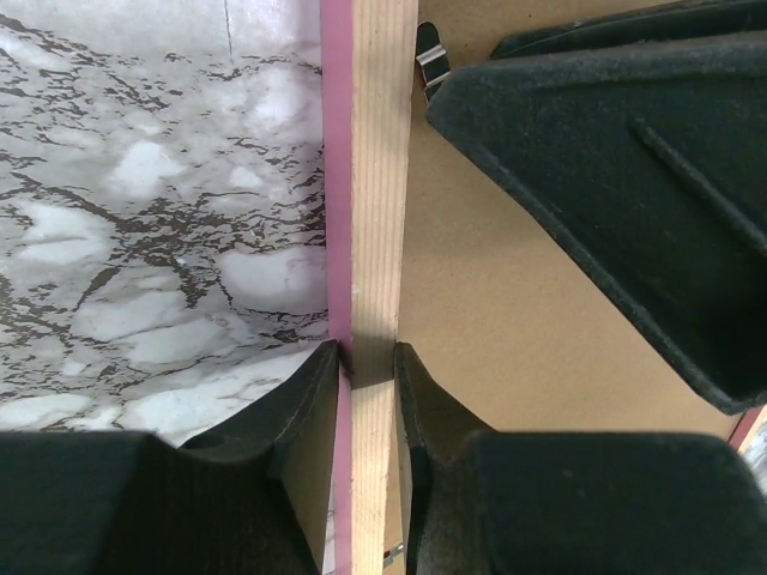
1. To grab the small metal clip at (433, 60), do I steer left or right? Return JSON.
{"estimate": "right"}
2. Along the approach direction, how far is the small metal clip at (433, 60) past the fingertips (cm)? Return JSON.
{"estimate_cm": 3.7}
